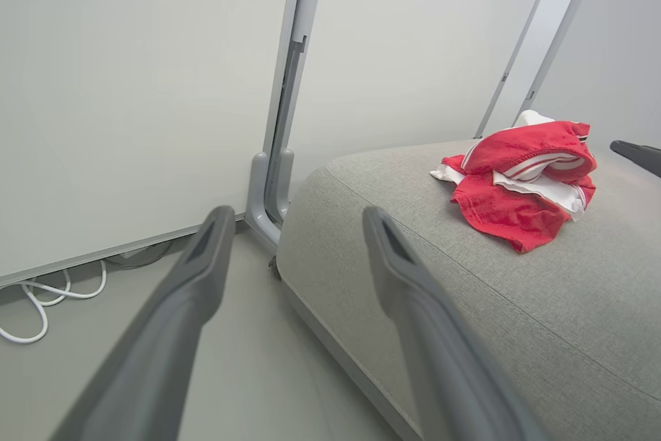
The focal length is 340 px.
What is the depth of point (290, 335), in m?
0.659
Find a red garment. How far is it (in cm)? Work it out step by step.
Location: (526, 152)
Opposite edges: (512, 129), (539, 245)
Apparent size = sqrt((539 - 512)^2 + (245 - 129)^2) = 119 px
True size: about 14.7 cm
Distance from the camera = focal length * true size / apparent size = 340 * 14.7 / 119 = 42.0 cm
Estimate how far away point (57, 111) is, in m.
0.495
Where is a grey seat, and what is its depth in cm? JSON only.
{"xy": [594, 311], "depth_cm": 32.6}
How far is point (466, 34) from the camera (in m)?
1.070
